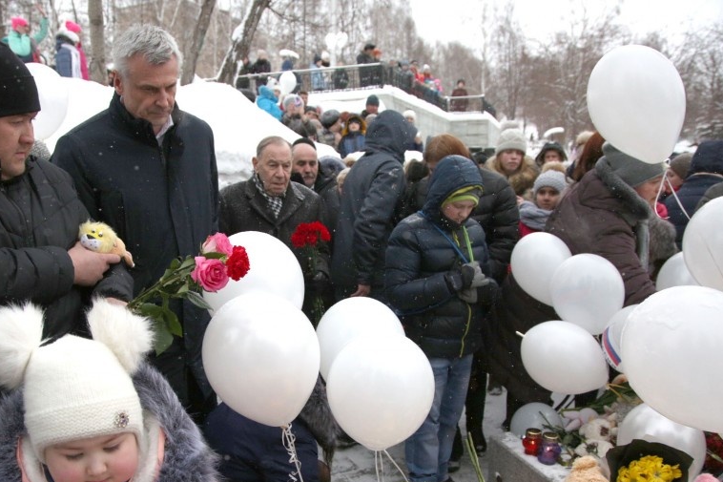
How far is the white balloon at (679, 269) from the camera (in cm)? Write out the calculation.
Endpoints: (656, 288), (696, 281)
Real size ~ 22.8 cm
Size in the image = sqrt((696 - 656)**2 + (288 - 281)**2) = 41 px
Focal length ~ 600 px
Depth = focal length * real size / size in the image = 600 * 22.8 / 41 = 333.7 cm
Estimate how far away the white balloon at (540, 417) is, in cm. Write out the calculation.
Endpoints: (509, 428), (564, 419)
Real size ~ 31.1 cm
Size in the image = sqrt((564 - 509)**2 + (428 - 419)**2) = 56 px
Depth = focal length * real size / size in the image = 600 * 31.1 / 56 = 333.2 cm
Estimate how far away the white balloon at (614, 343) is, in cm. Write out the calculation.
Endpoints: (631, 305), (617, 371)
Real size ~ 31.6 cm
Size in the image = sqrt((631 - 617)**2 + (371 - 305)**2) = 67 px
Depth = focal length * real size / size in the image = 600 * 31.6 / 67 = 283.0 cm
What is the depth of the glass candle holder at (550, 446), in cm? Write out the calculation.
Endpoints: (549, 431), (549, 465)
Real size ~ 17.2 cm
Size in the image = 465 - 431 = 34 px
Depth = focal length * real size / size in the image = 600 * 17.2 / 34 = 303.5 cm
